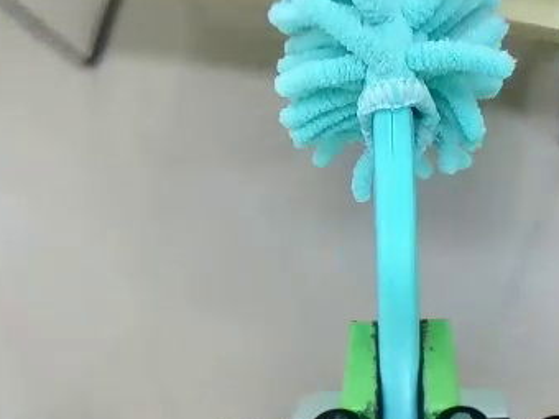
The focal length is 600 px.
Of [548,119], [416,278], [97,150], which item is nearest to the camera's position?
[416,278]

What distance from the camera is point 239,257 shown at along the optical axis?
43.5 cm

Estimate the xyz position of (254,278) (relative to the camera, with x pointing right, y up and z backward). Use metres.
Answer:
(-0.019, -0.050, -0.430)

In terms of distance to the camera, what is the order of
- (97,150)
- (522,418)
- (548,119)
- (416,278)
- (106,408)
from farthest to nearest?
(97,150) → (106,408) → (548,119) → (522,418) → (416,278)

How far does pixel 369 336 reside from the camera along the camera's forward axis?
0.429 ft

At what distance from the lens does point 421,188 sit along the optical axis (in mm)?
411

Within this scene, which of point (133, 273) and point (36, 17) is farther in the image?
point (36, 17)

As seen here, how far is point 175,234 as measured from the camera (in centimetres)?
44.9

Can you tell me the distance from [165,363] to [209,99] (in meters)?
0.206

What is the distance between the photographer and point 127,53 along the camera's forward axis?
0.488m

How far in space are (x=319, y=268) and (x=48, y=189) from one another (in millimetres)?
242

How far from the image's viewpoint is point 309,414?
114 millimetres

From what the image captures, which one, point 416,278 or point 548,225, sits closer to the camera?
point 416,278

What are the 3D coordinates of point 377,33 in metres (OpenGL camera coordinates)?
(0.021, 0.040, -0.128)

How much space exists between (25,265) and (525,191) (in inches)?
15.95

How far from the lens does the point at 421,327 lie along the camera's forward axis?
0.129 metres

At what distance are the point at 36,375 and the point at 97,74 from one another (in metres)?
0.259

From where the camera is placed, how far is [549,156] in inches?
15.47

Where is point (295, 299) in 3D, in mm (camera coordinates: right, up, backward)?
(10, -64, -420)

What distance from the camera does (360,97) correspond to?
13.1 cm

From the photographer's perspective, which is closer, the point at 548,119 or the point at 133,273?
the point at 548,119

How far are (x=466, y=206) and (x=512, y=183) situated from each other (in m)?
0.037
